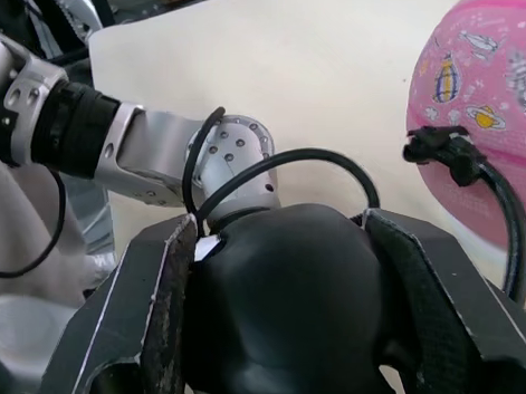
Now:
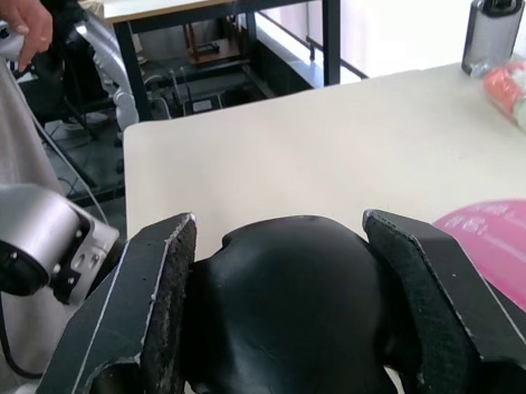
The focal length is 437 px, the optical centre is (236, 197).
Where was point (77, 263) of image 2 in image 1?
[12, 101]
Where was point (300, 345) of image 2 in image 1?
on the gripper
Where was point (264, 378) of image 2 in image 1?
on the gripper
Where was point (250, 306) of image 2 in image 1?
on the gripper
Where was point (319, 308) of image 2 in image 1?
on the gripper
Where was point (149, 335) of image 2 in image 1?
on the gripper
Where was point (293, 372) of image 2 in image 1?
on the gripper
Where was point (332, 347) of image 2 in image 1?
on the gripper
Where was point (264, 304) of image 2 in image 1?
on the gripper
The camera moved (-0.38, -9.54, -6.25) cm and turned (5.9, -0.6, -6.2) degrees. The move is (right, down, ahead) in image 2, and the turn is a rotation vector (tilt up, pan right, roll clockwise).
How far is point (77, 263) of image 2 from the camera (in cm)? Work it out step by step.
Match in image 1: (12, 101)
Lens distortion: small
Corrected for the turn = (12, 101) rotated by (-5.9, 0.6, 6.2) degrees = (31, 125)
Shift in y = 125 - 263 = -138 px
Pixels from centre = 125 - 197 = -72 px
Depth = (focal length × move down - pixels from centre × move ahead) / shift = (437 × (-9.54) - (-72) × (-6.25)) / (-138) = (-4168.98 - 450) / (-138) = -4618.98 / (-138) = 33.5 cm
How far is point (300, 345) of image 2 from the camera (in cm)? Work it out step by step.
Match in image 1: it moves with the camera, so can't triangulate
Estimated depth ≈ 6.8 cm
